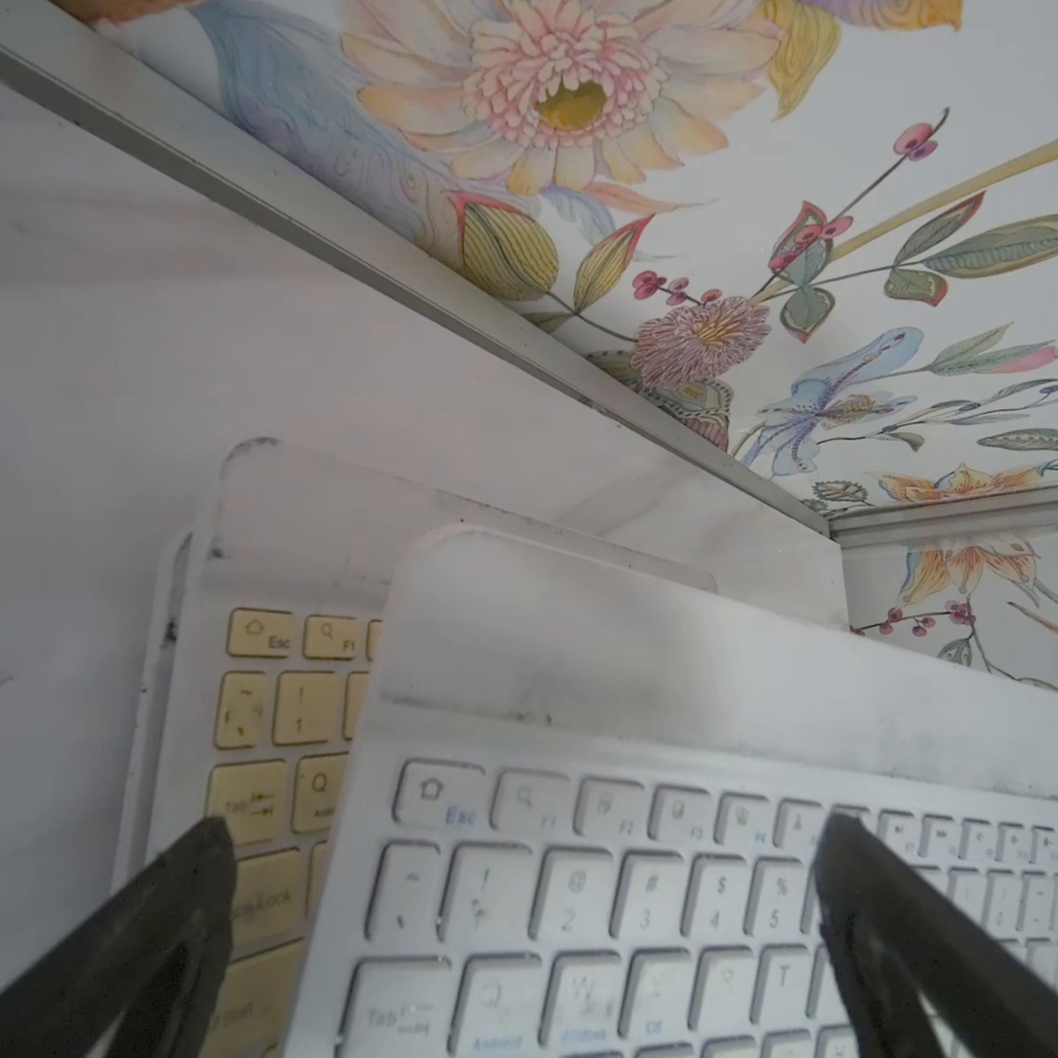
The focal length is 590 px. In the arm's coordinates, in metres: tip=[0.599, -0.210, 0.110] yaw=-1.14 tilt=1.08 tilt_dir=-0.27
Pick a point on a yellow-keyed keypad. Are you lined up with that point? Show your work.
Yellow-keyed keypad: pixel (310, 692)
Where the gripper would land if it went straight down: (516, 847)
Offset right in the picture ≈ -0.014 m
Offset up in the picture ≈ 0.023 m
Picture right, in the arm's axes = (cos(yaw), sin(yaw)) = (cos(-1.14), sin(-1.14)) = (0.418, -0.909)
Picture up, in the arm's axes = (-sin(yaw), cos(yaw)) = (0.909, 0.418)
Move = offset right × picture right + offset up × picture up = -0.014 × (0.418, -0.909) + 0.023 × (0.909, 0.418) = (0.015, 0.022) m
Goal = tip + move = (0.599, -0.210) + (0.015, 0.022) = (0.614, -0.188) m
Length of the move = √(0.015² + 0.022²) = 0.027 m
Lined up (within 0.02 m)? 0.027 ≥ 0.02, so no
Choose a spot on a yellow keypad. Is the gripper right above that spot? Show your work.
Yellow keypad: pixel (246, 787)
Where the gripper would land if it went straight down: (516, 847)
Offset right in the picture ≈ -0.023 m
Offset up in the picture ≈ 0.007 m
Picture right, in the arm's axes = (cos(yaw), sin(yaw)) = (cos(-1.14), sin(-1.14)) = (0.418, -0.909)
Picture up, in the arm's axes = (-sin(yaw), cos(yaw)) = (0.909, 0.418)
Move = offset right × picture right + offset up × picture up = -0.023 × (0.418, -0.909) + 0.007 × (0.909, 0.418) = (-0.003, 0.024) m
Goal = tip + move = (0.599, -0.210) + (-0.003, 0.024) = (0.596, -0.186) m
Length of the move = √((-0.003)² + 0.024²) = 0.024 m
Lined up (within 0.02 m)? 0.024 ≥ 0.02, so no
